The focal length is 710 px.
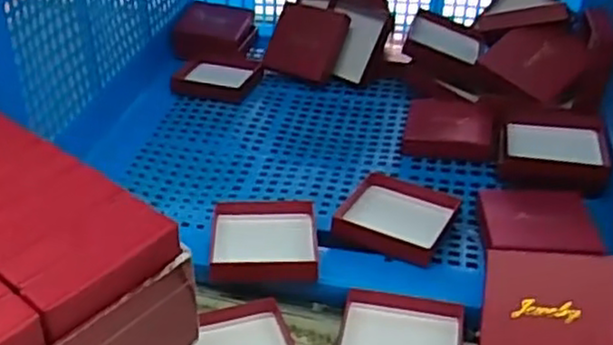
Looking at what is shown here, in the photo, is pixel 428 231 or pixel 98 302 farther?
pixel 428 231

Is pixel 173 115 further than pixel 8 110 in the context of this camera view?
Yes

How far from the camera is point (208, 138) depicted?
0.79 metres

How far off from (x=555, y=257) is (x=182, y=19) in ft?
2.01

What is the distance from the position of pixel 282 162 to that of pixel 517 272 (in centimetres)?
29.6

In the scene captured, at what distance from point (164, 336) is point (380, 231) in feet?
0.89

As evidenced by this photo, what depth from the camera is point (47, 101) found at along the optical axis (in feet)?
2.15

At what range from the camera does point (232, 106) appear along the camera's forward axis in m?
0.85

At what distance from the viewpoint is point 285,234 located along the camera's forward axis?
0.62m

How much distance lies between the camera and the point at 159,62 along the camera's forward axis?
88.7 centimetres

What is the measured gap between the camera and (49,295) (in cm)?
33.2

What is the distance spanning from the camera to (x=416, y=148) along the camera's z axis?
0.77 metres

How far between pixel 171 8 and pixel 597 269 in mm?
643

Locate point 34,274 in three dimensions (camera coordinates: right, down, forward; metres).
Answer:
(-0.136, 0.051, 0.341)

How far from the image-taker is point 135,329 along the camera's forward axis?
37.4 cm

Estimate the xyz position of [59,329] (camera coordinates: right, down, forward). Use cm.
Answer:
(-12.1, 7.6, 33.3)

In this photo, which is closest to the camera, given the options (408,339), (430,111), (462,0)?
(408,339)

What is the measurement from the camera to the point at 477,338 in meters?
0.54

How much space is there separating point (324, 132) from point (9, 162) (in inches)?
17.26

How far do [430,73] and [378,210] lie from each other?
239 mm

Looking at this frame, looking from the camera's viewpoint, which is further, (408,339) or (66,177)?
(408,339)

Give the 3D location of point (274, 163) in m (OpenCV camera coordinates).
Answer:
(-0.034, -0.009, 0.757)

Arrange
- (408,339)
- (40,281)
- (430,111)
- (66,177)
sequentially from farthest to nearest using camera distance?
(430,111) → (408,339) → (66,177) → (40,281)
